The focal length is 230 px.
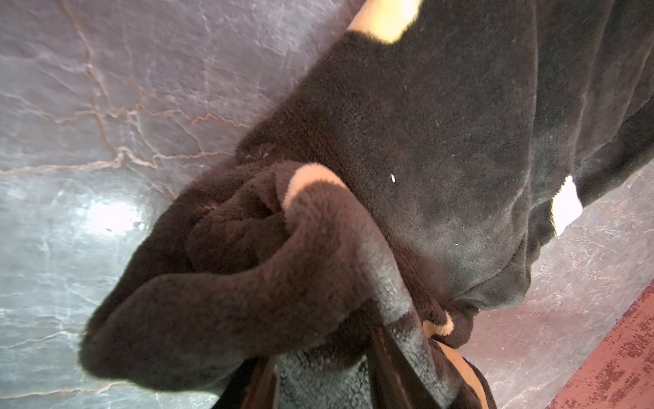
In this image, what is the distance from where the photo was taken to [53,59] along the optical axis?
0.080 meters

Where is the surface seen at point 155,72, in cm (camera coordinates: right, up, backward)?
(-6.7, 4.8, -9.0)

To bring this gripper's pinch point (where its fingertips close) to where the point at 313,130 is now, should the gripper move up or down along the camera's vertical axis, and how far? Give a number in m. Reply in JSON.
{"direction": "up", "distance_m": 0.083}

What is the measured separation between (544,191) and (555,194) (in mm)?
18

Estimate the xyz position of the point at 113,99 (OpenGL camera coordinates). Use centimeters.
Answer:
(-8.2, 3.8, -8.9)

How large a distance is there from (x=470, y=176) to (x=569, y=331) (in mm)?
466

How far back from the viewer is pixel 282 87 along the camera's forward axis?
0.107 m

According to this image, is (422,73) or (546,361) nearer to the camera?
(422,73)

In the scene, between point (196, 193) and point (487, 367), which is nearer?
point (196, 193)

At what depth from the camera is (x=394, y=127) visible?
0.114 m

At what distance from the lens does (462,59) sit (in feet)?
0.363

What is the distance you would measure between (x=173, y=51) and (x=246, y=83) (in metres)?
0.028

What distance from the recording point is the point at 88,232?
10.1 centimetres

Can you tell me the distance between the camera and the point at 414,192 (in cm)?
13.1

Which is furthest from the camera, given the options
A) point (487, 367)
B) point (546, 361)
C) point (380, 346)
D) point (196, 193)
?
point (546, 361)

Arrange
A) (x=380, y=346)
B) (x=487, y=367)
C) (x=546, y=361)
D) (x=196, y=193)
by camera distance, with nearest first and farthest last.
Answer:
(x=380, y=346) < (x=196, y=193) < (x=487, y=367) < (x=546, y=361)

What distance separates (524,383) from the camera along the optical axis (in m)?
0.398

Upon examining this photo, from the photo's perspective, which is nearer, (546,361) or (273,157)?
(273,157)

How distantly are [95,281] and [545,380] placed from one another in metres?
0.687

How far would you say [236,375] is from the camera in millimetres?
66

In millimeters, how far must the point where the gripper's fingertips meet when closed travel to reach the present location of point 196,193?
80

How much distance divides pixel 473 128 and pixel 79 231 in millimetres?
198

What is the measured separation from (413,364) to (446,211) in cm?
8.8

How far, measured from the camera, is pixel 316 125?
0.111m

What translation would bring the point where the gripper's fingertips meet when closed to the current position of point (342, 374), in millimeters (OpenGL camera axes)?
(7, -10, 10)

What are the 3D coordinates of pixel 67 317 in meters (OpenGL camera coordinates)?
(-0.123, -0.051, -0.109)

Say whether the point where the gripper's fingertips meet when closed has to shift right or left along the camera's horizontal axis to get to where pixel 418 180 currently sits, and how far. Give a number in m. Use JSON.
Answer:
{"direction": "right", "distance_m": 0.053}
